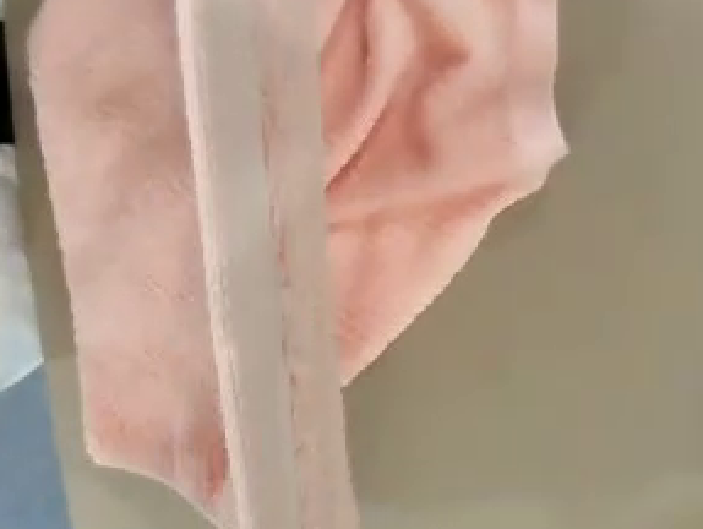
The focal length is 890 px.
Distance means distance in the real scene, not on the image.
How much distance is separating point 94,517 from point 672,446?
39.9 cm

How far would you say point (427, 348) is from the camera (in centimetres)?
52.8

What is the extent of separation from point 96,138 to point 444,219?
0.239 meters

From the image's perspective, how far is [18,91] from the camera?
591mm

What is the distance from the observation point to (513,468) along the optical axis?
1.703ft

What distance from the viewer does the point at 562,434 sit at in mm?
510

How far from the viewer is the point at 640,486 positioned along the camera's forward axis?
1.635 ft

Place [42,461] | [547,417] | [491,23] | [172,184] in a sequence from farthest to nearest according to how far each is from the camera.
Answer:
1. [42,461]
2. [172,184]
3. [547,417]
4. [491,23]

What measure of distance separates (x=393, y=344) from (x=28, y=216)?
273 millimetres

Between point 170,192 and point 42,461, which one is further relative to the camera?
point 42,461

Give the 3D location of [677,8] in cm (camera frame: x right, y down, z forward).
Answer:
(18.3, -15.1, 47.3)

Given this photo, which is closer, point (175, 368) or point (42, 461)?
point (175, 368)

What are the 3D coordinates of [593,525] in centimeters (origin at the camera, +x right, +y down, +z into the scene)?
(14.8, 15.5, 50.8)

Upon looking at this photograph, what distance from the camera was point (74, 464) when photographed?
60.4 centimetres

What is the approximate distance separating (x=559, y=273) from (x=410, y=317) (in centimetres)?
9.1

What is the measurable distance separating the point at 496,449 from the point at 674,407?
11.0 cm

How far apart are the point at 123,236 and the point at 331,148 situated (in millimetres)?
162

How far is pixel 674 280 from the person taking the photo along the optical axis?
48.5 cm

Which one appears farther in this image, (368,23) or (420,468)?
(420,468)

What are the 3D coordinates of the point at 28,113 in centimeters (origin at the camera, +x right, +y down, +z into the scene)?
(-22.3, -11.0, 59.0)

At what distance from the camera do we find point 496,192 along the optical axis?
481 millimetres

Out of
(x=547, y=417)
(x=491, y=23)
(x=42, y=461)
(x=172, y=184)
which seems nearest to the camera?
(x=491, y=23)

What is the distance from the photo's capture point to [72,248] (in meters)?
0.585
